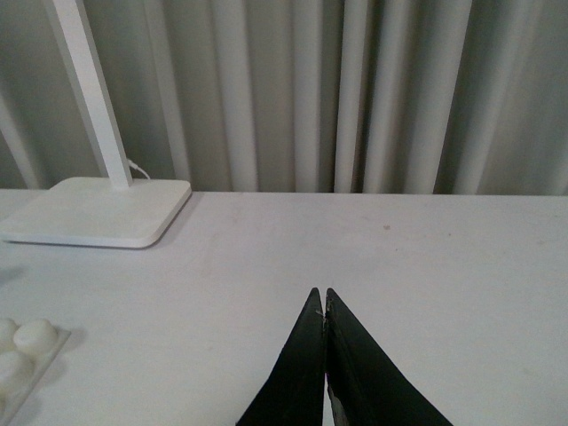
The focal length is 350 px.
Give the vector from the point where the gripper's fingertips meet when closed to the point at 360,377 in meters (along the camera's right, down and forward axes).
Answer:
(0.007, 0.008, -0.034)

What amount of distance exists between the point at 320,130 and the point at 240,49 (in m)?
0.16

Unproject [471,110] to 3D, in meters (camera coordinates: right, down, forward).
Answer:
(0.257, -0.147, 0.481)

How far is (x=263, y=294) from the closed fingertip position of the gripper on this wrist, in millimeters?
268

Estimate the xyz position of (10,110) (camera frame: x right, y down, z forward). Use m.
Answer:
(-0.438, -0.171, 0.559)

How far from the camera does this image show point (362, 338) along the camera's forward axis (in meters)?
0.08

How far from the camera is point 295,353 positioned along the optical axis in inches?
2.85

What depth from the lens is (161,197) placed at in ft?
1.68

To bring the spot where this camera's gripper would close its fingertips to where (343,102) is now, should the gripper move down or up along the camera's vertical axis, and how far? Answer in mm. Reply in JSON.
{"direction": "up", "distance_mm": 183}

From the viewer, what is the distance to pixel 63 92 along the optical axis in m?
0.55

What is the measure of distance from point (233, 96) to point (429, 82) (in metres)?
0.27

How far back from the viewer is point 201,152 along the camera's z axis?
58.7 cm

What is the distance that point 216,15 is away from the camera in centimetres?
46.7

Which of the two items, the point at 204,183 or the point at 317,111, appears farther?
the point at 204,183

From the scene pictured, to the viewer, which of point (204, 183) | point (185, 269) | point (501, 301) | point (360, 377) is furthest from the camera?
point (204, 183)

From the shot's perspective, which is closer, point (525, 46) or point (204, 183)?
point (525, 46)

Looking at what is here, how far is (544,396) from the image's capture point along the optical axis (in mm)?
258

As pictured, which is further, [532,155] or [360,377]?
[532,155]

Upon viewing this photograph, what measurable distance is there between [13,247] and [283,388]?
511 millimetres

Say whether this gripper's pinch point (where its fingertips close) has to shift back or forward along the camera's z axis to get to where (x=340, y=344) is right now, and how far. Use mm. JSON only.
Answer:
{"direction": "back", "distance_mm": 24}

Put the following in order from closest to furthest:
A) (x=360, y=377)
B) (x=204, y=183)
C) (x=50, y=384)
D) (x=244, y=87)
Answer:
(x=360, y=377) < (x=50, y=384) < (x=244, y=87) < (x=204, y=183)

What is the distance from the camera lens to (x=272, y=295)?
358mm

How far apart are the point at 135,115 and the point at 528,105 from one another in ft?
1.91

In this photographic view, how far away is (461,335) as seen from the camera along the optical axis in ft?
1.01

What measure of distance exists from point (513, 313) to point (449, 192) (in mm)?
268

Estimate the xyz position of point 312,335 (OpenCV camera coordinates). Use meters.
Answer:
(0.006, 0.026, 0.078)

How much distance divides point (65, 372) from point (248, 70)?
0.41m
